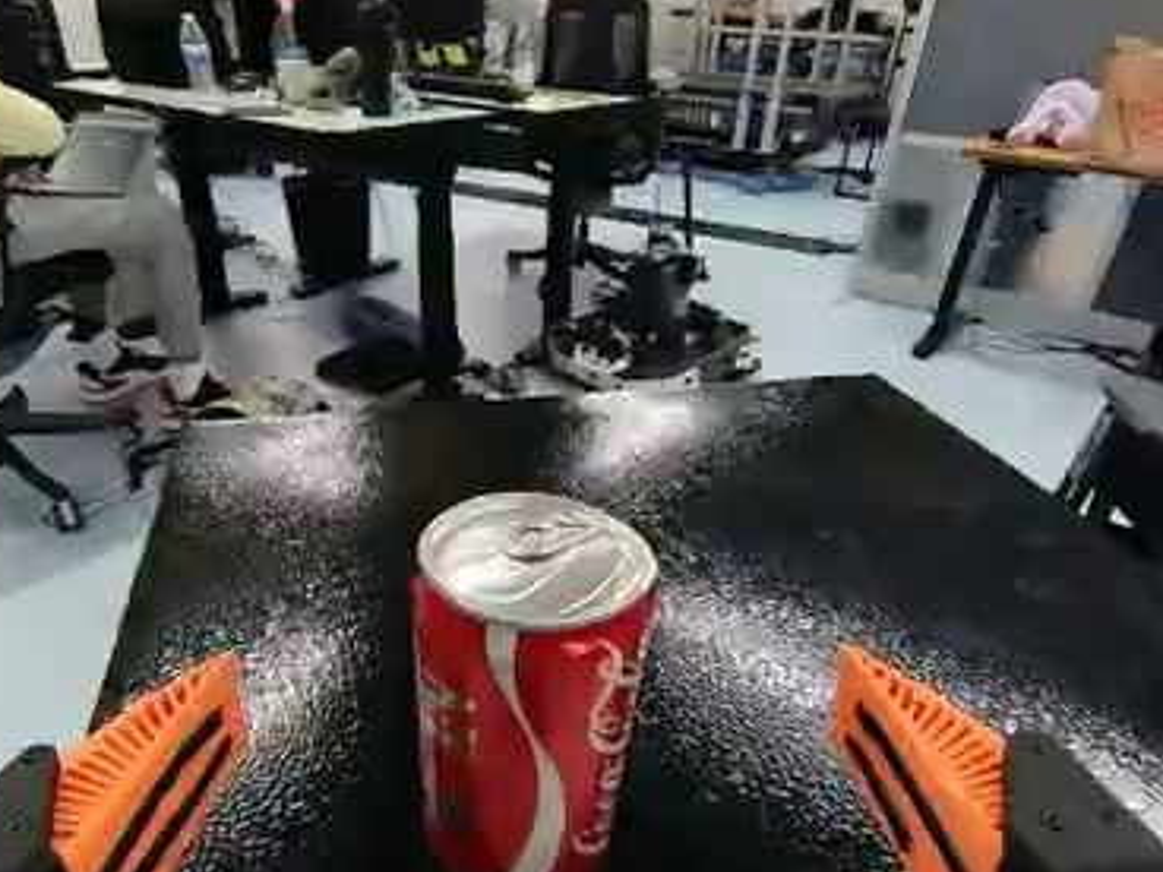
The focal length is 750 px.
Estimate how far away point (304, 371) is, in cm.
249.3
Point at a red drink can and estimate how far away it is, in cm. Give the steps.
Location: (538, 702)
Endpoints: (414, 680), (632, 717)
Apparent size = √((632 − 414)² + (717 − 680)²) = 221 px
True size ≈ 5.4 cm
Depth = focal length × true size ÷ apparent size = 750 × 5.4 ÷ 221 = 18.3 cm
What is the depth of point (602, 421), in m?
0.46
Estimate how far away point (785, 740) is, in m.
0.26
